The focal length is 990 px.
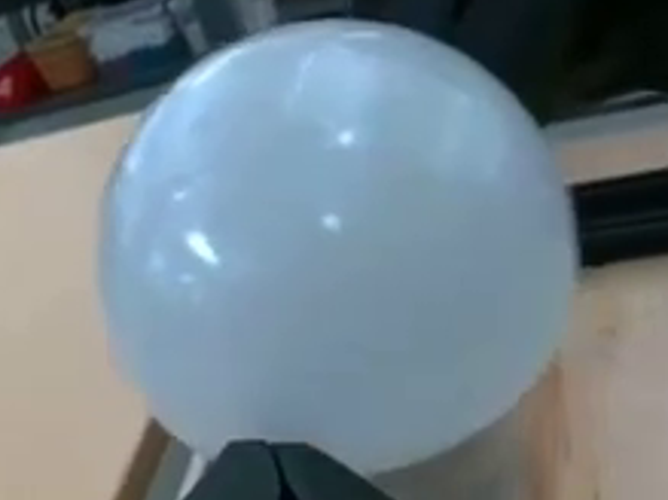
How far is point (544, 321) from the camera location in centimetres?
12.8

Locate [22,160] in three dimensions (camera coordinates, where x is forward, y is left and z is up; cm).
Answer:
(109.8, 35.6, 10.3)

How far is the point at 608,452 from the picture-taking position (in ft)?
1.567

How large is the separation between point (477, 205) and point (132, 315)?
0.148ft

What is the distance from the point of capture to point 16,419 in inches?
24.63

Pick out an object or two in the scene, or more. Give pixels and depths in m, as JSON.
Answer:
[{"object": "globe", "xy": [330, 239], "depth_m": 0.118}]

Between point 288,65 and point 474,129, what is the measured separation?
2.5 cm

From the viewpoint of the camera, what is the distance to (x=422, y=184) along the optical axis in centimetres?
12.2

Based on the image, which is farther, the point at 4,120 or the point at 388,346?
the point at 4,120

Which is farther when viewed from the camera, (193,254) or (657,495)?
(657,495)

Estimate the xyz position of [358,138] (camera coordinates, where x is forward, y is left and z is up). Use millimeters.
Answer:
(123, -2, 13)

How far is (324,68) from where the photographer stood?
0.128 m

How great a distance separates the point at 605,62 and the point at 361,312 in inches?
3.38

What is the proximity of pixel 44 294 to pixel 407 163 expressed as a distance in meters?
0.701

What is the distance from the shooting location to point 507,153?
0.128 meters

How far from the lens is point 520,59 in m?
0.156

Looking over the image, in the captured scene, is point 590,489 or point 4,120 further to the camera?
point 4,120

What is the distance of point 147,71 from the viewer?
2.603m
